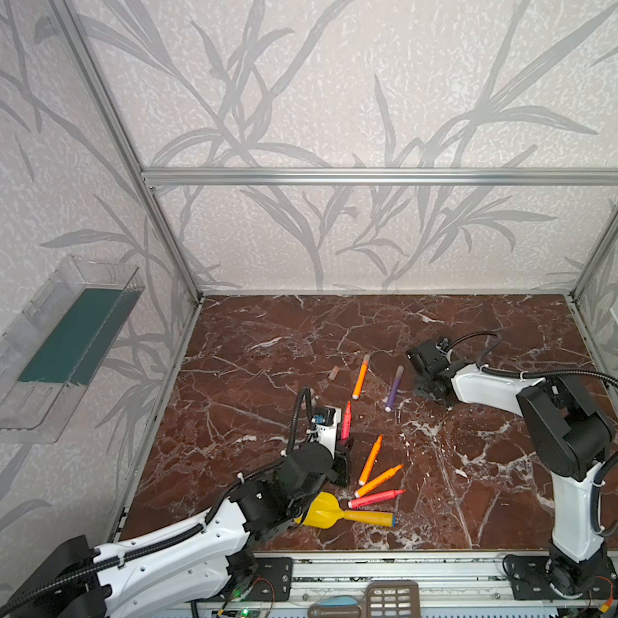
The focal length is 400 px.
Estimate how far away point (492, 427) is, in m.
0.957
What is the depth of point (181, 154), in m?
0.940
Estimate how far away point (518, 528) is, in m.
0.814
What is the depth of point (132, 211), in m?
0.970
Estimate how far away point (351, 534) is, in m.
0.806
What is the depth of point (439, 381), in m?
0.760
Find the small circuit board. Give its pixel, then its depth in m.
(249, 613), 0.718 m
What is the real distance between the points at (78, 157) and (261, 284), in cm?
55.9
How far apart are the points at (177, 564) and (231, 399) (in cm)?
53.0
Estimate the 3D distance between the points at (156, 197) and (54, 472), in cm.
65.1
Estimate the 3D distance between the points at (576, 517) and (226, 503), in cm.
51.4
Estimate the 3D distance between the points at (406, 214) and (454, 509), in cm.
72.7
